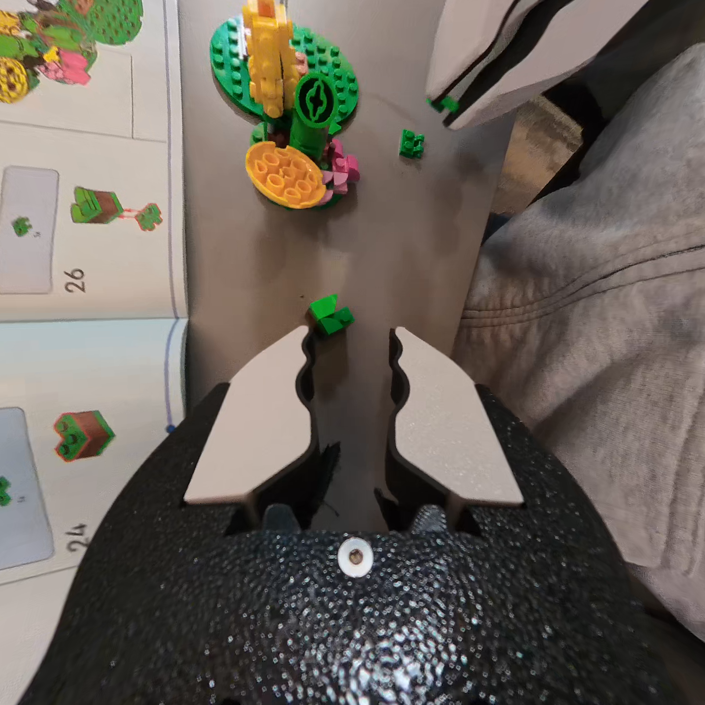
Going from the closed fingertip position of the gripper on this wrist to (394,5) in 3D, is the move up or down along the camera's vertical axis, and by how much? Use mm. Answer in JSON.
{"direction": "up", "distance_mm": 225}

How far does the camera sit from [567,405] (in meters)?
0.162

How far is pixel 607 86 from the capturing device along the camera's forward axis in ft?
0.779

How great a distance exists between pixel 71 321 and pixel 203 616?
127 millimetres

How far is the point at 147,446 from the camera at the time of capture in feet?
0.348

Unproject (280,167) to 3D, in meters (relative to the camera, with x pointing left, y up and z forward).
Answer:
(0.030, 0.077, 0.124)

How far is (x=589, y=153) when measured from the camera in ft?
0.720

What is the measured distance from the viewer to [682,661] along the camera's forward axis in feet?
0.428

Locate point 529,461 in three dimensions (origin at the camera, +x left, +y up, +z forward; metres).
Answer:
(-0.042, -0.026, 0.070)

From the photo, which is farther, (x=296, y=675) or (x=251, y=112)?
(x=251, y=112)

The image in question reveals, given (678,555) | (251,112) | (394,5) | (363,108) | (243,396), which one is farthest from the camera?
(394,5)

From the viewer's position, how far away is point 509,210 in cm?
121.1

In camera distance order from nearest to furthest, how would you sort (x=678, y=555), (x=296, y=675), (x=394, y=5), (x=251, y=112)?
(x=296, y=675) → (x=678, y=555) → (x=251, y=112) → (x=394, y=5)

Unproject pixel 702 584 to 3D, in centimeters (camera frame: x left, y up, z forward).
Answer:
(-12.8, -8.5, 10.8)

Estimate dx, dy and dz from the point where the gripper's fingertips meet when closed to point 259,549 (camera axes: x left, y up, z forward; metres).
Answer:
(0.016, -0.043, -0.093)

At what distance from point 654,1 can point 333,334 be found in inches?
6.64

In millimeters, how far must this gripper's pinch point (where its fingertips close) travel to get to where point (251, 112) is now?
129

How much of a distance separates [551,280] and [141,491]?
23.1 centimetres

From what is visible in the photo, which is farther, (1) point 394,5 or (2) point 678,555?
(1) point 394,5

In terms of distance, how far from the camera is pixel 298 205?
0.386ft

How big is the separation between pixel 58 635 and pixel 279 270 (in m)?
0.133

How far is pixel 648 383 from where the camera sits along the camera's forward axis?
12.8 centimetres

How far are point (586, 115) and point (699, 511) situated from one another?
327 millimetres

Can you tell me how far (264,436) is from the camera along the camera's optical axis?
2.98 inches

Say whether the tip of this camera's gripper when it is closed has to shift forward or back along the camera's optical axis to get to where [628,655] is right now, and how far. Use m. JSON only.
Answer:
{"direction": "back", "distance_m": 0.101}

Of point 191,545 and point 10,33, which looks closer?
point 191,545

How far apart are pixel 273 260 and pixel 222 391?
82 mm
